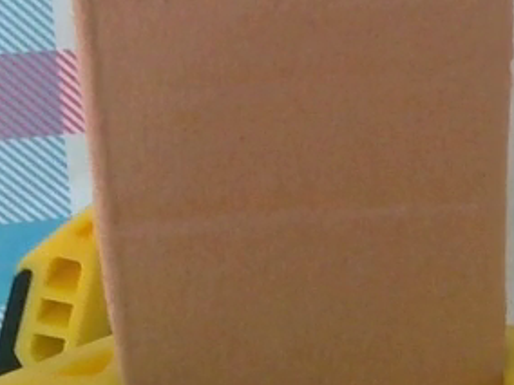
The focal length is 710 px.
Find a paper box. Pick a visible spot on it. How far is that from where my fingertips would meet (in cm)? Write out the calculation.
Where the fingertips would meet: at (319, 367), depth ≈ 9.3 cm
Paper box: at (299, 80), depth ≈ 7.0 cm
Forward = object depth - fingertip depth = 7.0 - 9.3 = -2.3 cm
Right of the fingertips ≈ -0.2 cm
Down from the fingertips ≈ -3.7 cm
Total distance = √(forward² + right² + down²) = √((-2.3)² + (-0.2)² + (-3.7)²) = 4.4 cm
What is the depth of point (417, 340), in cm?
7.6
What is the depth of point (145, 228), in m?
0.072
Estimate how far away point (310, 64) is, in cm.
7.0
